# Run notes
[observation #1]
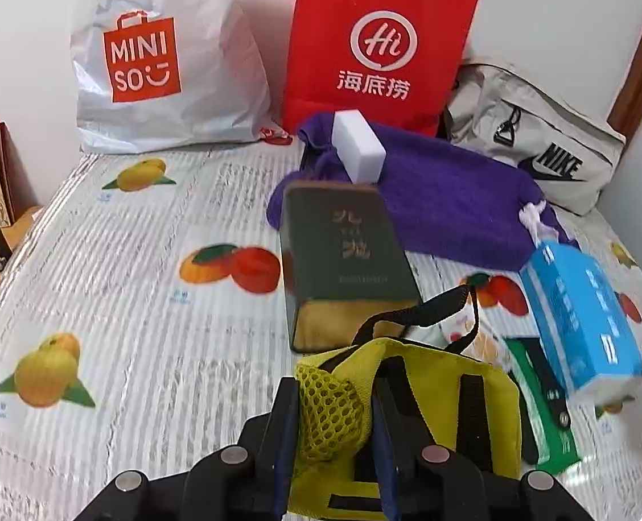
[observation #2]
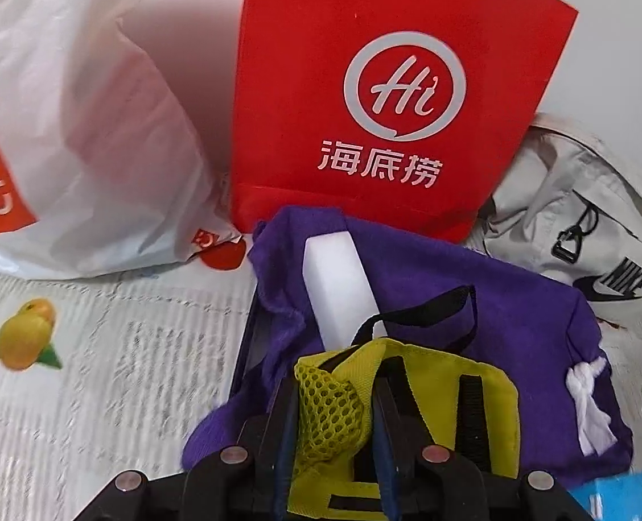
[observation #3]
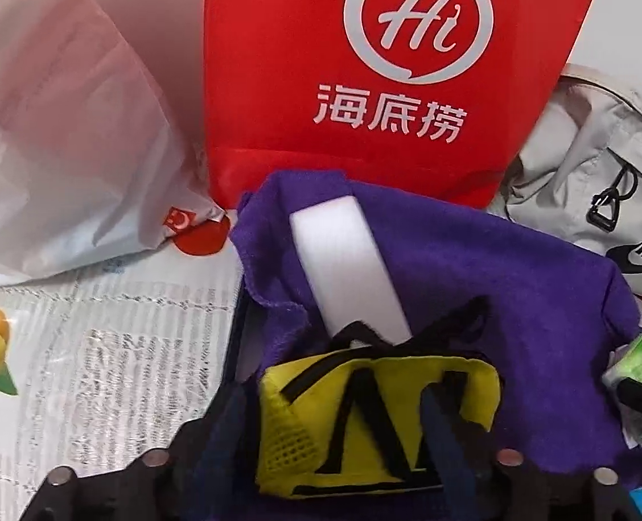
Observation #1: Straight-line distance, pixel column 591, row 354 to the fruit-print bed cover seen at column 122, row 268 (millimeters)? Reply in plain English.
Best guess: 390 millimeters.
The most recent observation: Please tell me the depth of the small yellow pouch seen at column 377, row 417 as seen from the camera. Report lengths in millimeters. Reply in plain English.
About 129 millimeters from the camera.
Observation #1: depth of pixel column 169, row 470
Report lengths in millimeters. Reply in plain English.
I'd say 162 millimeters.
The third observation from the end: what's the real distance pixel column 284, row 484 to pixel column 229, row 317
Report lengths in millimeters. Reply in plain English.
Roughly 185 millimeters in a straight line.
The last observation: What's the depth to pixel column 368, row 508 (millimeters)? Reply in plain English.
125 millimeters.
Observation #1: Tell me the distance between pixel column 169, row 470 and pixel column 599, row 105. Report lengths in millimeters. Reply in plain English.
The distance is about 945 millimeters.
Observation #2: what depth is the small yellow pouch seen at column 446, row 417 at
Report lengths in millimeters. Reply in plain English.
Maybe 129 millimeters.
